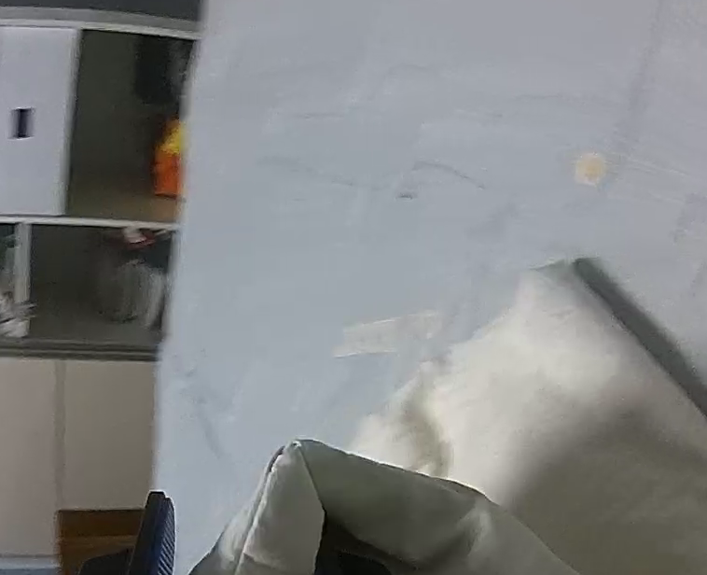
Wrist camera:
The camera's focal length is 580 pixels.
Compare pixel (13, 139) with the bed @ (519, 72): which one is closer to the camera?
=> the bed @ (519, 72)
Please identify which of pixel (547, 203) and pixel (430, 226) is nearest the camera.
=> pixel (547, 203)
Let me check the distance from the bed @ (519, 72) to pixel (631, 318). Say it as you would aloud.
=> twelve centimetres
How far would I have to move to get from pixel (430, 226) to pixel (299, 94) in a straight line? Say it as you would aloud.
=> twenty-two centimetres
In terms of depth, which comes first from the camera: pixel (113, 447) or pixel (631, 318)?
=> pixel (631, 318)
Tell me the distance between the camera and pixel (55, 276). Say it as you would aloud.
=> one hundred sixty-two centimetres
